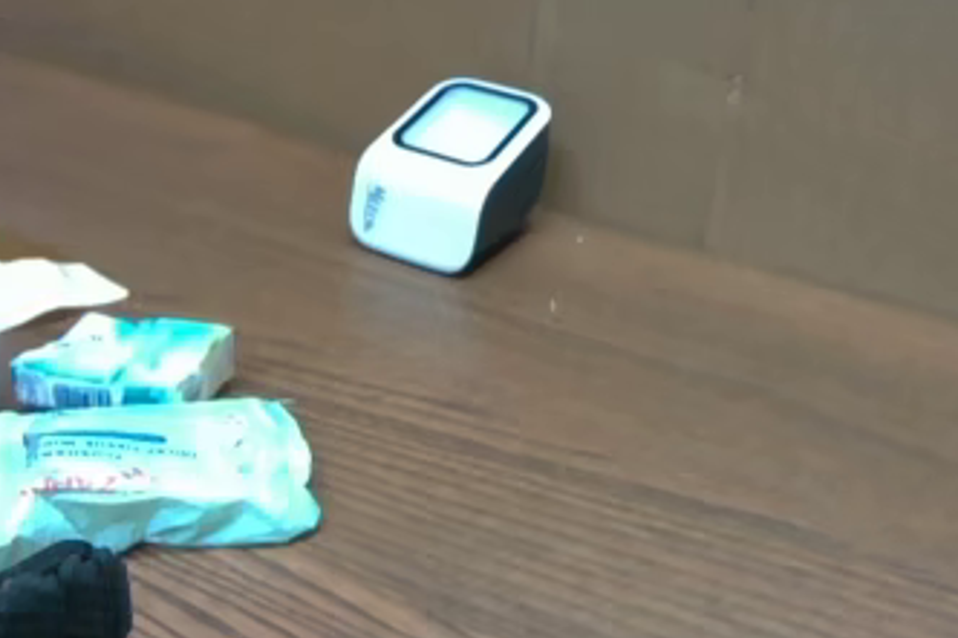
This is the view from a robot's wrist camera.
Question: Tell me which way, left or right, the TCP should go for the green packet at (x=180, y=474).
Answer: Left.

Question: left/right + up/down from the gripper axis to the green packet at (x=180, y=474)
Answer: 6.2 inches left, 5.7 inches down.

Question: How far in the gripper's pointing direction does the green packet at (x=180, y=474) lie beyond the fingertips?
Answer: 8.0 inches.

